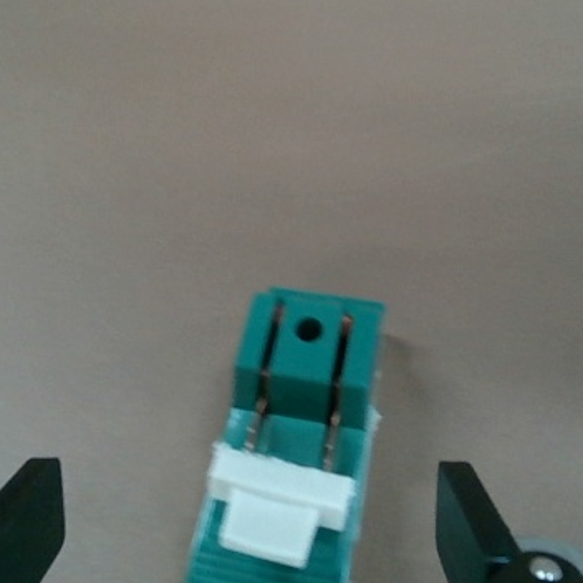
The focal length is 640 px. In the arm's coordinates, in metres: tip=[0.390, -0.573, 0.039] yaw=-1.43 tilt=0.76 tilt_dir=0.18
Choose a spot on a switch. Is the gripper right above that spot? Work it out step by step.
Switch: pixel (293, 514)
Where the gripper would land: (251, 502)
Error right in the picture ≈ 0.012 m
Error up in the picture ≈ -0.004 m
Picture right, in the arm's axes = (cos(yaw), sin(yaw)) = (cos(-1.43), sin(-1.43)) = (0.140, -0.990)
Picture up, in the arm's axes = (-sin(yaw), cos(yaw)) = (0.990, 0.140)
Move = error right × picture right + error up × picture up = 0.012 × (0.140, -0.990) + (-0.004) × (0.990, 0.140) = (-0.002, -0.012) m
Target = tip + move = (0.390, -0.573) + (-0.002, -0.012) = (0.388, -0.585) m
Distance to move = √((-0.002)² + (-0.012)²) = 0.012 m
Lined up (within 0.02 m)? 0.012 < 0.02, so yes
